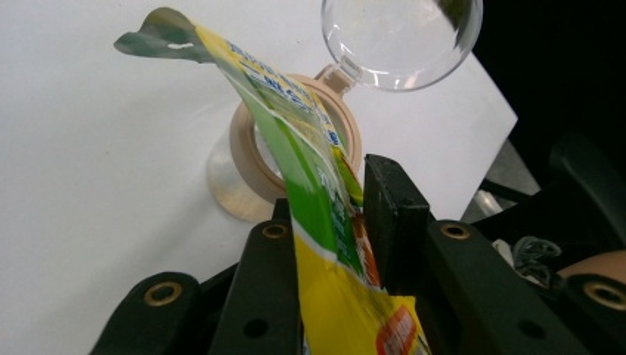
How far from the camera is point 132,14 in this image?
0.815 ft

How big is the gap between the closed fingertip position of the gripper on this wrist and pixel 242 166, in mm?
78

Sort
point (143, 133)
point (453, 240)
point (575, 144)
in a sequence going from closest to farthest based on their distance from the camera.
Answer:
point (453, 240) → point (143, 133) → point (575, 144)

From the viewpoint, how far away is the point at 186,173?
0.240 m

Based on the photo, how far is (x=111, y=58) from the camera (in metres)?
0.234

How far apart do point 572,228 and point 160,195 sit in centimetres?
47.6

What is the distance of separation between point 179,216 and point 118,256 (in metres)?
0.045

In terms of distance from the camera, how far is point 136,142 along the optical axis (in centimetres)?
22.9

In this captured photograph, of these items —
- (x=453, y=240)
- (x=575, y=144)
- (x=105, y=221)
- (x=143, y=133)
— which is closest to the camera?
(x=453, y=240)

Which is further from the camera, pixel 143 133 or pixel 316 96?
pixel 143 133

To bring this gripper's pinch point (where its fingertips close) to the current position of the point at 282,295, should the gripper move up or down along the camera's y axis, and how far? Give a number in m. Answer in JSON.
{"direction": "down", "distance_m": 0.019}

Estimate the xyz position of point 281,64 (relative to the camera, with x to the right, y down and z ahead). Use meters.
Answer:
(-0.030, -0.107, 0.302)

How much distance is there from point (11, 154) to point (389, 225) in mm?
236

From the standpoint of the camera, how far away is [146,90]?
24.1 centimetres

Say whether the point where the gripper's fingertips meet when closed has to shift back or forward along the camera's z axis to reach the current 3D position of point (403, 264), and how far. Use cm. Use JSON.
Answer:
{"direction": "back", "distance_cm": 3.1}

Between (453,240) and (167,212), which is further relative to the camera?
(167,212)

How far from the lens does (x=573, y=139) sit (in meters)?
0.383

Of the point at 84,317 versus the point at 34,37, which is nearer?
the point at 84,317

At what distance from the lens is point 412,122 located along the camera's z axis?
14.39 inches

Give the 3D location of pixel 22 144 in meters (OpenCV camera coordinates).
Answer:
(-0.181, -0.021, 0.199)

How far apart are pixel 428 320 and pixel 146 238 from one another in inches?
7.94

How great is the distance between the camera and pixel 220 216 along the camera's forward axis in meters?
0.244

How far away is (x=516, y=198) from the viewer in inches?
51.52

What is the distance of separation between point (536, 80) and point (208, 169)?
92.7 centimetres

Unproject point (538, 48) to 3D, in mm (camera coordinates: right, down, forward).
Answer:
(550, -316, 776)

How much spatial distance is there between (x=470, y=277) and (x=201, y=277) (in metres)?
0.207

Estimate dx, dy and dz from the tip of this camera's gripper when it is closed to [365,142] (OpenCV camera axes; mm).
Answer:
(43, -38, 216)
